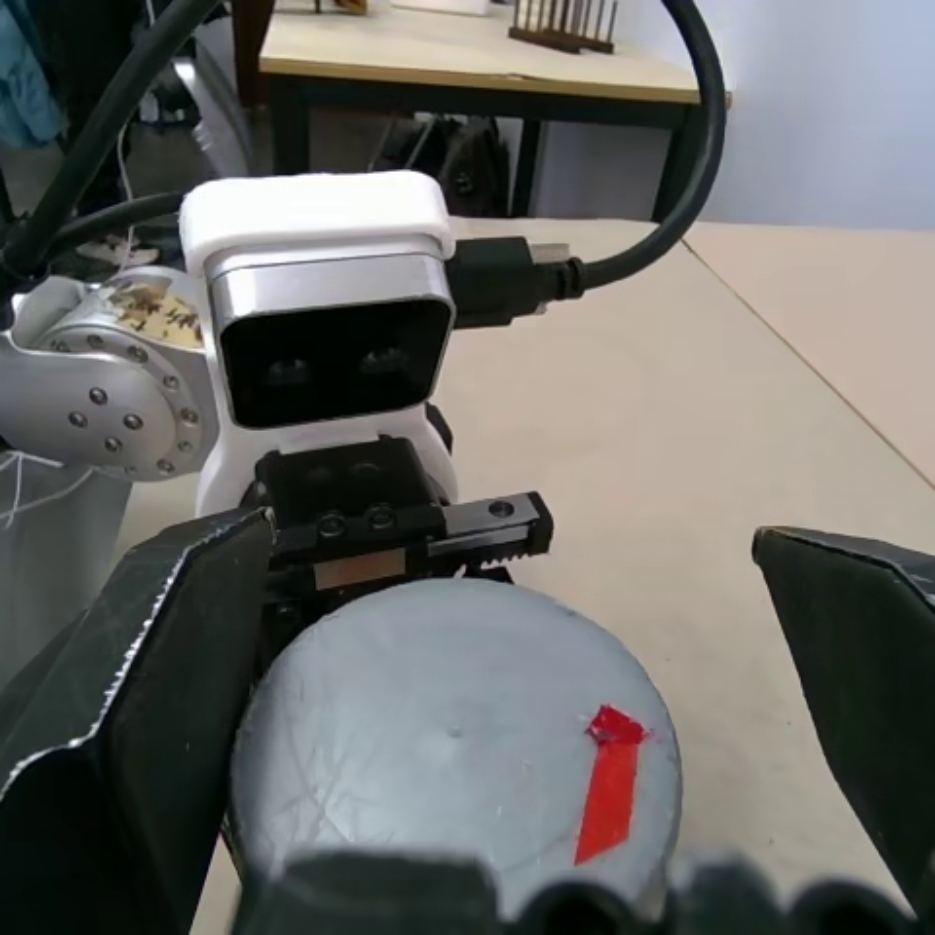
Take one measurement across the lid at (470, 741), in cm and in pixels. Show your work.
Actual size ≈ 4.4 cm
Opposite edges: (249, 707), (680, 774)
Size in the image = √((680 - 249)² + (774 - 707)²) = 436 px
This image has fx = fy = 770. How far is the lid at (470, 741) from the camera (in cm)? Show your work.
Distance from the camera = focal length × actual size / size in the image = 770 × 4.4 / 436 = 7.8 cm
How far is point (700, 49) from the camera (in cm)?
15.7
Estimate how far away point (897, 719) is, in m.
0.073
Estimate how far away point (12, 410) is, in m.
0.230
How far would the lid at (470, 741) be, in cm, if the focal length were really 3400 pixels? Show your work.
Distance from the camera = focal length × actual size / size in the image = 3400 × 4.4 / 436 = 34.3 cm
